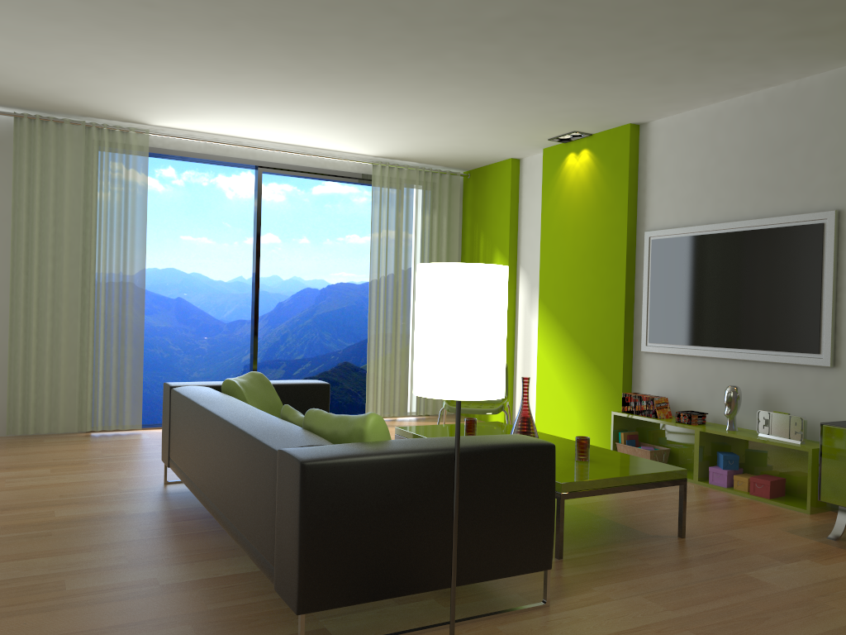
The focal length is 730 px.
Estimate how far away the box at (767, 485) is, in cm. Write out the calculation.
Edge pixels: (749, 486), (785, 486)
Real size ≈ 22.7 cm
Apparent size = 785 - 749 = 36 px
Depth = focal length × real size / apparent size = 730 × 22.7 / 36 = 460.3 cm
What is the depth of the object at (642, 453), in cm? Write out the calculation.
Edge pixels: (615, 444), (669, 456)
Real size ≈ 41.0 cm
Apparent size = √((669 - 615)² + (456 - 444)²) = 55 px
Depth = focal length × real size / apparent size = 730 × 41.0 / 55 = 544.2 cm
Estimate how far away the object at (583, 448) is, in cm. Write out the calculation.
Edge pixels: (582, 435), (582, 461)
Real size ≈ 13.6 cm
Apparent size = 461 - 435 = 26 px
Depth = focal length × real size / apparent size = 730 × 13.6 / 26 = 381.8 cm
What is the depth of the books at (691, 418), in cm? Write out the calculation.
Edge pixels: (676, 416), (706, 418)
Real size ≈ 21.1 cm
Apparent size = √((706 - 676)² + (418 - 416)²) = 30 px
Depth = focal length × real size / apparent size = 730 × 21.1 / 30 = 513.4 cm
